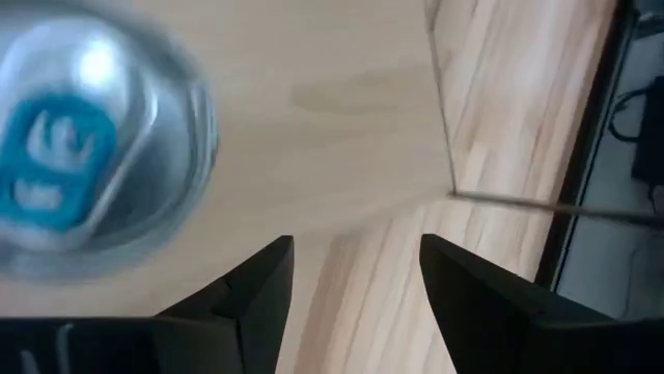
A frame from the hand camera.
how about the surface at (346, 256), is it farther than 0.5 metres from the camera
No.
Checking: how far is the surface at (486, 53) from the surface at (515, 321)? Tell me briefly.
About 0.342 metres, straight-line.
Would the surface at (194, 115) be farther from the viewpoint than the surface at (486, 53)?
No.
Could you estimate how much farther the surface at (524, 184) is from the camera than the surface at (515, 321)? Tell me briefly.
Close to 0.323 metres.
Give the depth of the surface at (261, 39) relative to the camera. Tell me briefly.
Around 0.201 metres.
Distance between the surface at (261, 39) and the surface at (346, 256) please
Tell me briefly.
Around 0.183 metres, point to point.
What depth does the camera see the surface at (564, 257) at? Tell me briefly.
Estimated at 0.408 metres.
